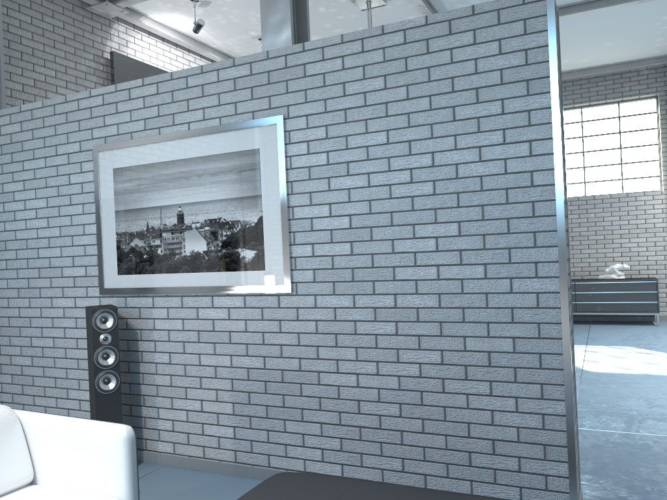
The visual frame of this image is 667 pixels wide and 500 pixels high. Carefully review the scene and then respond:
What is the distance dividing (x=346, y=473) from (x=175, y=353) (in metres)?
1.31

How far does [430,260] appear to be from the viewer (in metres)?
2.95

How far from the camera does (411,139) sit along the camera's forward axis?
2976 mm

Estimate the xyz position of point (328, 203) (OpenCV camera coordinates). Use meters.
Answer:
(-0.03, -0.26, 3.18)

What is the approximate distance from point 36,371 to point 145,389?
1038mm

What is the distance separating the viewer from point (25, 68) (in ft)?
17.1

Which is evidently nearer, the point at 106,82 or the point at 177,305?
the point at 177,305

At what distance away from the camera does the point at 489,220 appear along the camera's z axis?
2817 mm

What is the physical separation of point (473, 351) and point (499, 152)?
984 mm

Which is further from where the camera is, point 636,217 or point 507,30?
point 636,217

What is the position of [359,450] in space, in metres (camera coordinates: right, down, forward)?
(0.14, 1.09, 3.14)

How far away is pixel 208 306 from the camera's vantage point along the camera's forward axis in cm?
355

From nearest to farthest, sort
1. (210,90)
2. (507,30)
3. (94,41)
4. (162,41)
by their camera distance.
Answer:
(507,30) < (210,90) < (94,41) < (162,41)

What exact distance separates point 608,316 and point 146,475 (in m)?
7.91

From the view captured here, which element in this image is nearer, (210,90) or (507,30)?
(507,30)

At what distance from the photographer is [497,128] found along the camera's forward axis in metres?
2.79

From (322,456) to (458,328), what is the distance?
1085mm

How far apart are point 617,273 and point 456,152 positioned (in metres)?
7.07

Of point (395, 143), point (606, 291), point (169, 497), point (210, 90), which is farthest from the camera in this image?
point (606, 291)

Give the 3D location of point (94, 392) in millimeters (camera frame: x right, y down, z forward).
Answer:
(-1446, 866, 3498)

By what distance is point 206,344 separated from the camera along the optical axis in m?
3.56

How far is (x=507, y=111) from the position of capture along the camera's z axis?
277 centimetres

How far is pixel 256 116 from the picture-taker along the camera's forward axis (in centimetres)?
337
